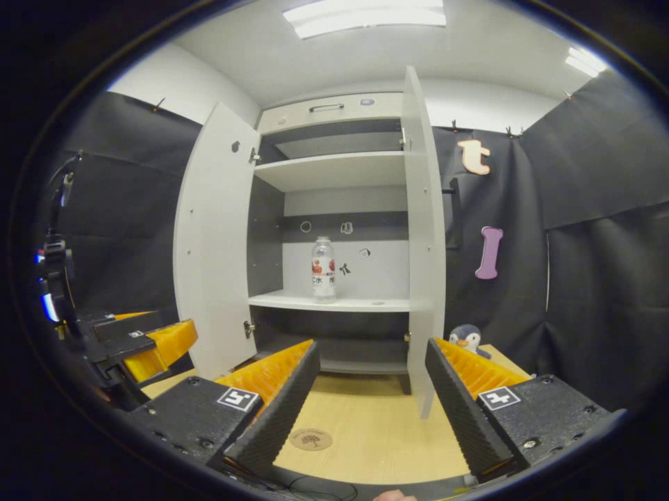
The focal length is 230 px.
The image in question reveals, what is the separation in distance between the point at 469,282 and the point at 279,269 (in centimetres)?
86.9

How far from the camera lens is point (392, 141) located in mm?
692

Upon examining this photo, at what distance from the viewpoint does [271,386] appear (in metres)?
0.088

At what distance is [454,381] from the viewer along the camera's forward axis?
7.9 centimetres

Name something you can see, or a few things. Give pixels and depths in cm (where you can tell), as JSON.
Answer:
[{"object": "coaster", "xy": [311, 439]}, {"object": "bottle", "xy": [324, 268], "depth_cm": 61.4}, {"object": "penguin toy", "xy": [468, 339], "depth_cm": 56.7}]

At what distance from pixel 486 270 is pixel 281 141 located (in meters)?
1.110

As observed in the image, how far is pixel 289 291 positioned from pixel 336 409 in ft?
1.663

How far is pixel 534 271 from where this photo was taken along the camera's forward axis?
0.815 meters

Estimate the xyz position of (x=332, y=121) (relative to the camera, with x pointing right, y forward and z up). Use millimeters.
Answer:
(-24, 582, 450)

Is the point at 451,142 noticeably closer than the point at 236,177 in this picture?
No

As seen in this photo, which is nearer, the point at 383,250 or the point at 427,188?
the point at 427,188

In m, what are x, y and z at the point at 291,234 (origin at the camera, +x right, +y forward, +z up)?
(-0.173, 0.883, 0.071)

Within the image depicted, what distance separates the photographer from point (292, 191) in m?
0.866

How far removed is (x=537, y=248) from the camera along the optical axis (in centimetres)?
81.1

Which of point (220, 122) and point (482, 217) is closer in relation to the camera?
point (220, 122)

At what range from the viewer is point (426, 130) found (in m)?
0.277

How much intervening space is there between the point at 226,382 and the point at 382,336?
836 mm

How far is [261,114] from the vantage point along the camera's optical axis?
0.649 m
